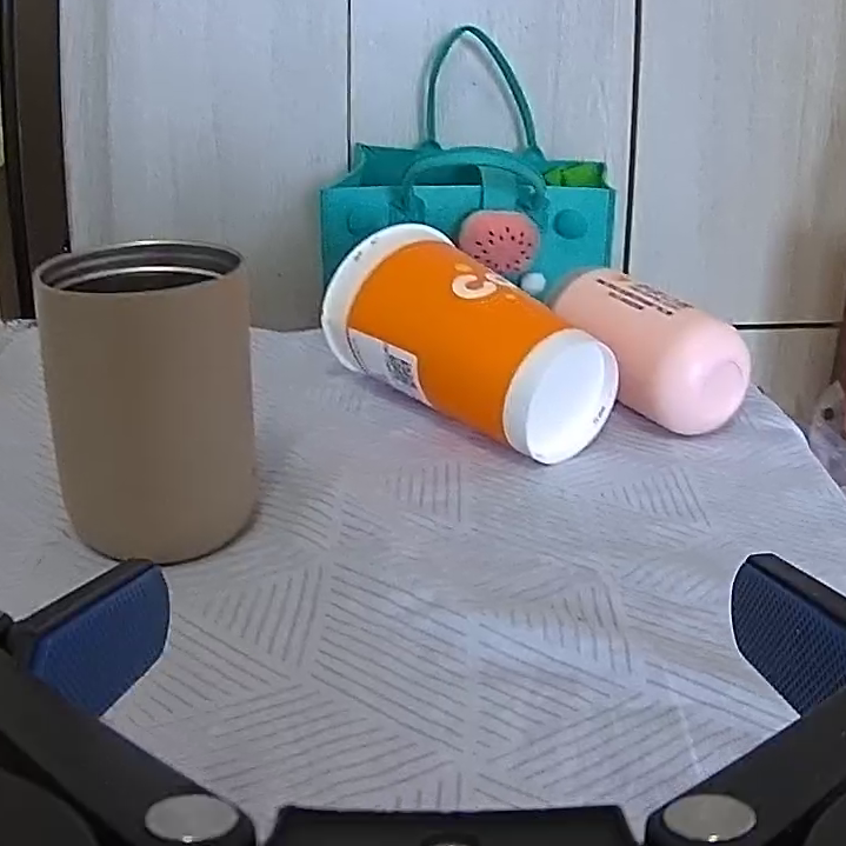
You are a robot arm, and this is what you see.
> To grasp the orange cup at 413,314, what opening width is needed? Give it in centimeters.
6.8 cm or so.
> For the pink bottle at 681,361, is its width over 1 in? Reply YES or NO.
YES
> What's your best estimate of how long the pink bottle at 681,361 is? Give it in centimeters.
It comes to about 11.1 cm.
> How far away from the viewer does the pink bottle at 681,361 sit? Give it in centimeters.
Somewhere near 39.6 cm.
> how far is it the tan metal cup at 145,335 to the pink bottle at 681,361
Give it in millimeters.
About 244 mm.
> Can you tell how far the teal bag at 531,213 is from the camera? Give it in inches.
Roughly 33.6 in.
